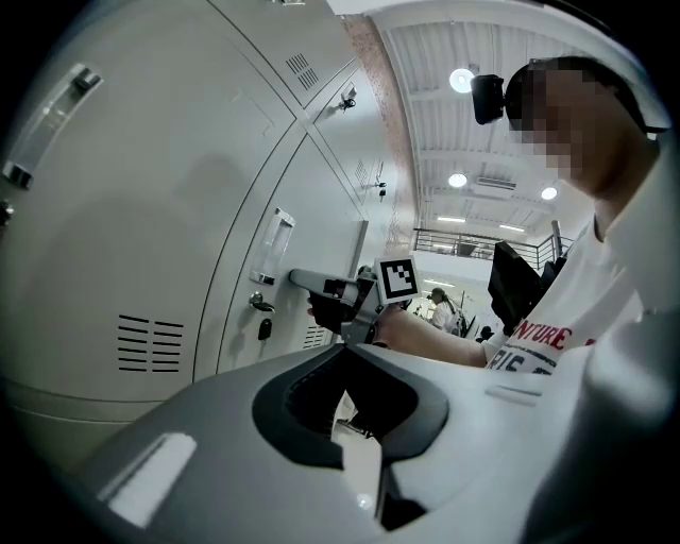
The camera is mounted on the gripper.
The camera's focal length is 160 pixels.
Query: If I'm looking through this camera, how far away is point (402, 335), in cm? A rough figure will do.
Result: 22 centimeters
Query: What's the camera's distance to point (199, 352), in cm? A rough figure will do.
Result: 14 centimeters
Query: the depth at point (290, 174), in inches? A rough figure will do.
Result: 8 inches
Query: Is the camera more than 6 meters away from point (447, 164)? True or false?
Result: False
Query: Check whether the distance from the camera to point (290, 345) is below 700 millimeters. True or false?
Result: True
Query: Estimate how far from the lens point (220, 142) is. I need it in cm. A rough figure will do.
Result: 12 centimeters
